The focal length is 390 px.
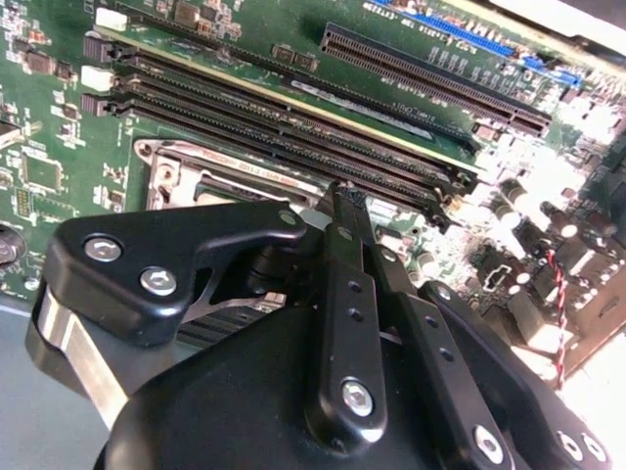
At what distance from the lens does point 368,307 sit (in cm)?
8.7

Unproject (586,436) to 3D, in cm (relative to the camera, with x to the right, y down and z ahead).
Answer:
(6.0, 4.4, 8.4)

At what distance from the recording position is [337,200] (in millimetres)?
152

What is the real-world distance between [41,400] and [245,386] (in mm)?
179

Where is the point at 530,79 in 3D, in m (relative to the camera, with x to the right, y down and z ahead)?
(0.082, -0.057, 0.144)

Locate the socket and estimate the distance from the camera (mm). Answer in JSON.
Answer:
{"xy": [175, 167], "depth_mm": 164}

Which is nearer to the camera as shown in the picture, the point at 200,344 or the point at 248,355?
the point at 248,355

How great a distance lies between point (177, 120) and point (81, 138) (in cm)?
4.7

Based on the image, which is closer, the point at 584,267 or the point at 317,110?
the point at 317,110

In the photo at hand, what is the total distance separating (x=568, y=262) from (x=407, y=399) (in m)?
0.138

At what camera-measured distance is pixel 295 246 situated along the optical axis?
4.37 inches

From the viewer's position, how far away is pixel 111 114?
14.5cm

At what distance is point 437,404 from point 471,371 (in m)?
0.034

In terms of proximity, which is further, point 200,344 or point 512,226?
point 200,344

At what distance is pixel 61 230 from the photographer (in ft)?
0.238

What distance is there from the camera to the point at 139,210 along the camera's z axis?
18.3 cm

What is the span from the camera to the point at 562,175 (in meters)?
0.163

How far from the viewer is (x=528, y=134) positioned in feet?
0.504
